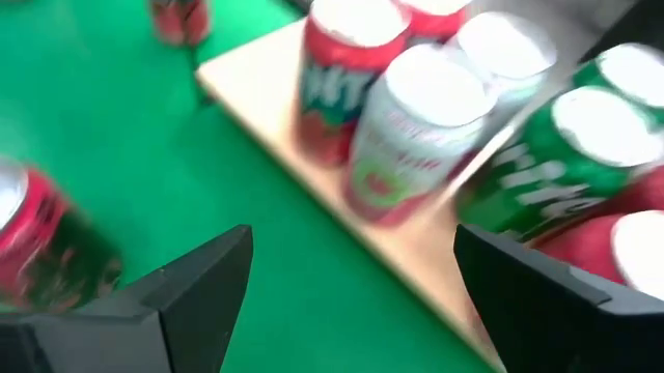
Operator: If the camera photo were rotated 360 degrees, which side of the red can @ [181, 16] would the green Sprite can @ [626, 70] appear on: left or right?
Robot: Right
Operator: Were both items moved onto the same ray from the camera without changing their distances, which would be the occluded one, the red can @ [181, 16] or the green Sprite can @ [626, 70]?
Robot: The red can
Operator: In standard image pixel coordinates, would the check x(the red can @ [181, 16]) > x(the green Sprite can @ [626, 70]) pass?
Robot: No
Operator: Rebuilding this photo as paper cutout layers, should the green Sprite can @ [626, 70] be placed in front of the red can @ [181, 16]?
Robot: Yes
